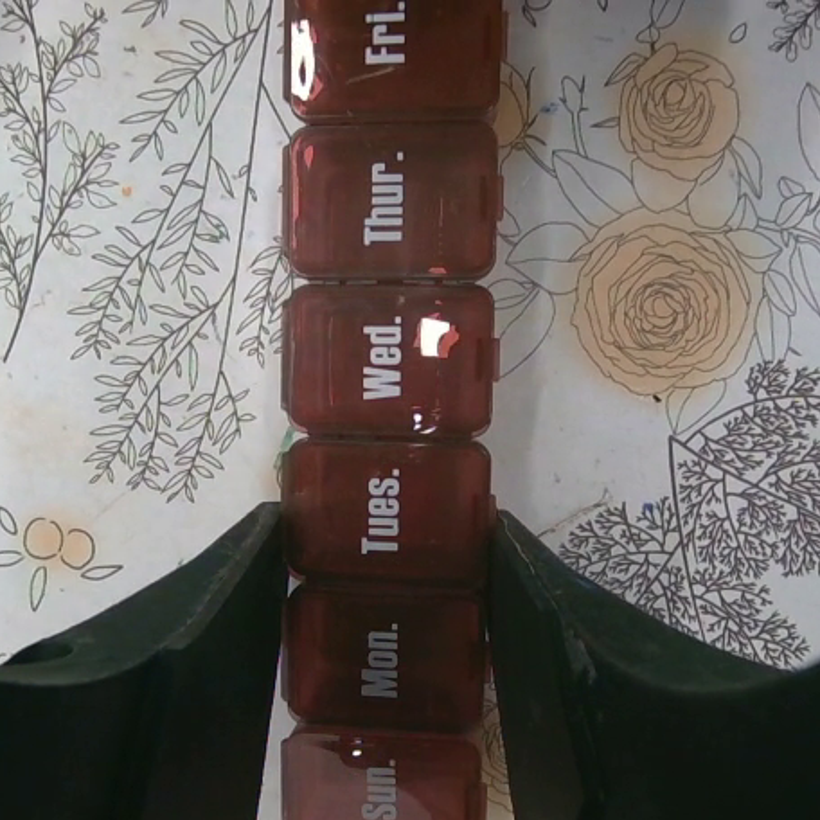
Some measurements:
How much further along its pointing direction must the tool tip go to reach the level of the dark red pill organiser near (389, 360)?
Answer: 0.5 inches
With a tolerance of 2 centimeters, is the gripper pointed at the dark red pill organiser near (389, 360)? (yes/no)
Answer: No
